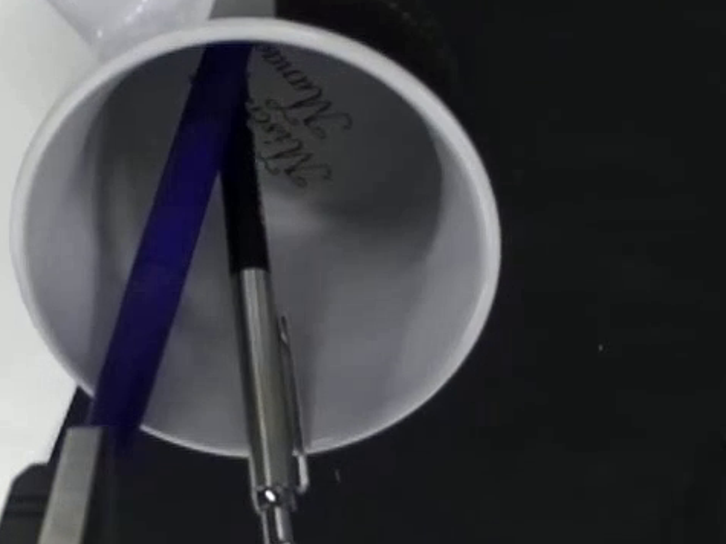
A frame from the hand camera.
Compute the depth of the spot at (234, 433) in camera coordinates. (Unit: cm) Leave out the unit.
21.1
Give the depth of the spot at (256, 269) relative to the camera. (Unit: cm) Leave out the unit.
21.8
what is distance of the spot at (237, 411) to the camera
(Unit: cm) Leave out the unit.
21.5
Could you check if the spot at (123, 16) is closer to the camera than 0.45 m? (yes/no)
yes
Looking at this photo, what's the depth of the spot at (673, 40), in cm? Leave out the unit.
27.4
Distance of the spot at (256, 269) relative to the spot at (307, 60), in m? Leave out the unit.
0.071
